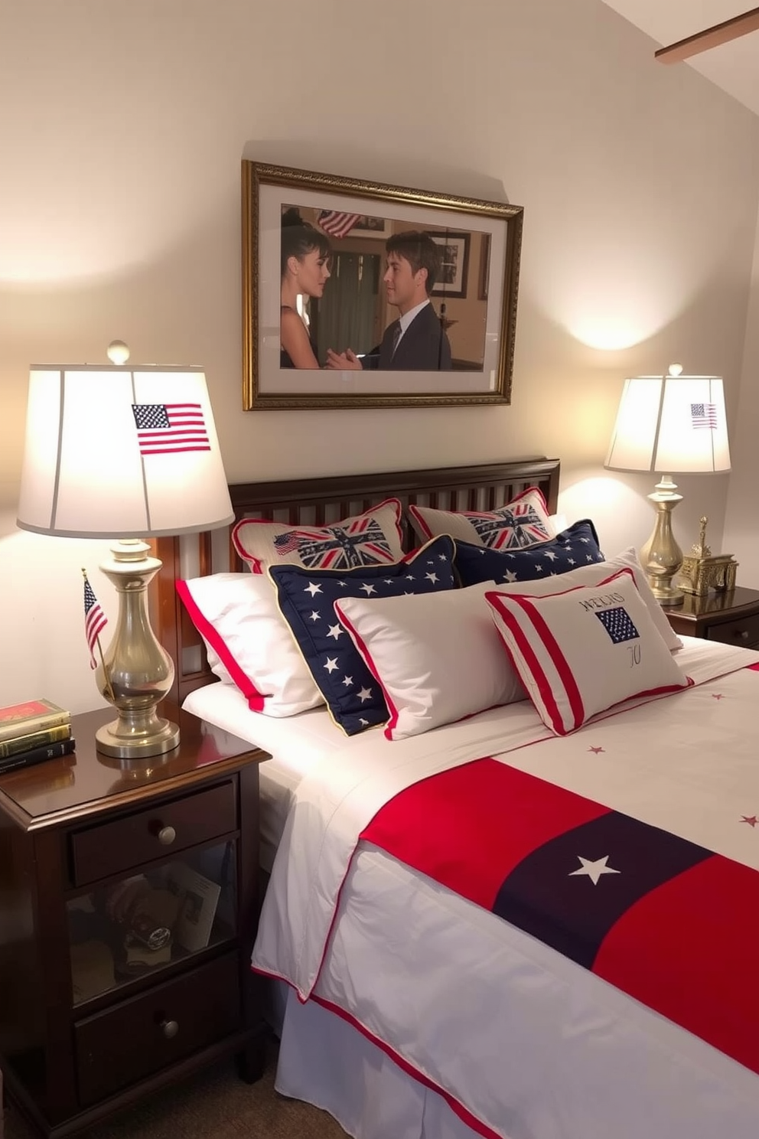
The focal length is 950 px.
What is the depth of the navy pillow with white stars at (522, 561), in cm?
255.7
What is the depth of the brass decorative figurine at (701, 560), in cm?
324.6
